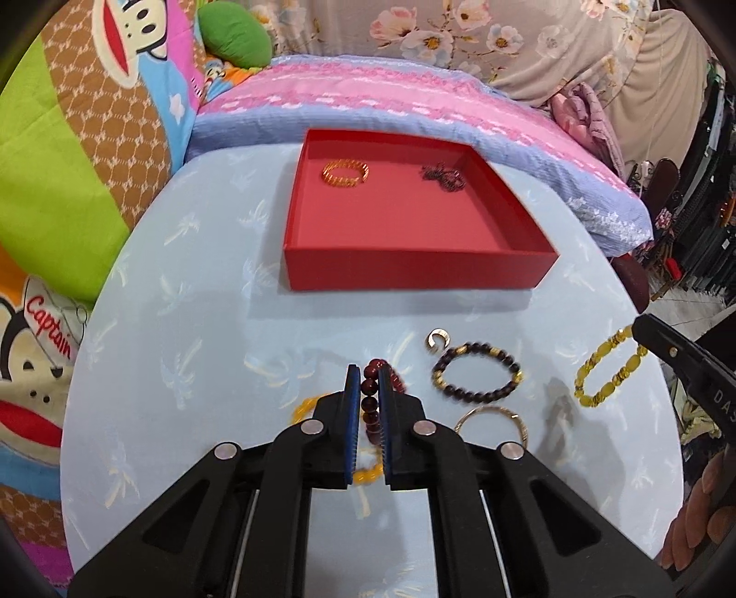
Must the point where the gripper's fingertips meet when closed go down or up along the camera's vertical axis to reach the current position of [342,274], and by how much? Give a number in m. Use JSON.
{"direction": "up", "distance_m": 0.053}

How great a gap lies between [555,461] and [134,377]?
337 mm

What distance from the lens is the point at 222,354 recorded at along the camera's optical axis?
0.610 ft

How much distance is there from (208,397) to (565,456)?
277 millimetres

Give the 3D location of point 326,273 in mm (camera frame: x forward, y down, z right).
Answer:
(209, -19, -31)

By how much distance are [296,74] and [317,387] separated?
0.859m

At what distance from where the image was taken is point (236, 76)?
534 mm

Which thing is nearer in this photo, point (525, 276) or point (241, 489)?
point (241, 489)

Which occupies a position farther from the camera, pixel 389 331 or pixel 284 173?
pixel 284 173

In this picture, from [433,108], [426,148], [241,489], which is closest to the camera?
[241,489]

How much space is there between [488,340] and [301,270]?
0.160m

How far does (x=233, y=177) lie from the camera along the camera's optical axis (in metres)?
0.323

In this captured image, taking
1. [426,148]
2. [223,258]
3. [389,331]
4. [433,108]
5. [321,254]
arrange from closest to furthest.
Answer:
1. [321,254]
2. [389,331]
3. [223,258]
4. [426,148]
5. [433,108]

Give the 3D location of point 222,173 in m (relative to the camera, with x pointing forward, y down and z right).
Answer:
(0.329, -0.174, -0.203)

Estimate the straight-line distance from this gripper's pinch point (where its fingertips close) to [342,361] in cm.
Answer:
6.9

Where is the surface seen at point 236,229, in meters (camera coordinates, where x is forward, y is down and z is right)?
(0.263, -0.071, -0.135)

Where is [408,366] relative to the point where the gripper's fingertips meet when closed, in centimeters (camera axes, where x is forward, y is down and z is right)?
(7.0, 1.5, 3.0)

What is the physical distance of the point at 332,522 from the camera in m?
0.131

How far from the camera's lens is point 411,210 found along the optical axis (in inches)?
12.22

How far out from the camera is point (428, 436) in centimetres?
7.3

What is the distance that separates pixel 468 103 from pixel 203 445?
900mm

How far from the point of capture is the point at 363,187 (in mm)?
326

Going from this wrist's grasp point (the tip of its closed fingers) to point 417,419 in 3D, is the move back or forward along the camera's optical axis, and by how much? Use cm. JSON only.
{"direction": "back", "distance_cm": 4.6}

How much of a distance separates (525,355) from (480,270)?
0.085m

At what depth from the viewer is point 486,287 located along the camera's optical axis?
0.248 meters

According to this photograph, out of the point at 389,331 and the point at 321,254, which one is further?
the point at 389,331

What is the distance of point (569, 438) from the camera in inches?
6.71
